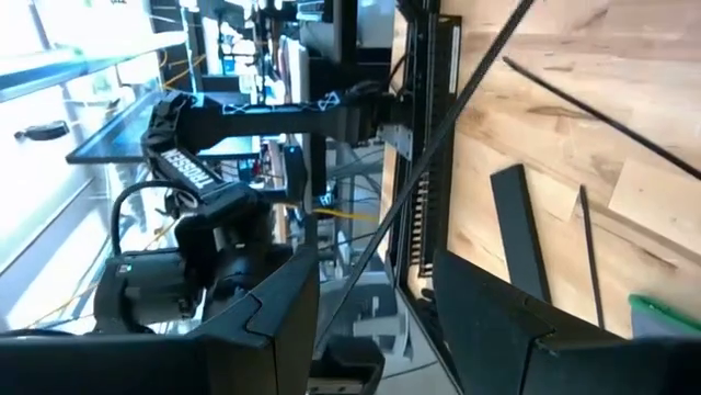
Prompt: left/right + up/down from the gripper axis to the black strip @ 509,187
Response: right by 6.8 inches, down by 2.8 inches

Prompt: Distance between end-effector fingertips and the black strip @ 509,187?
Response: 13.9 inches

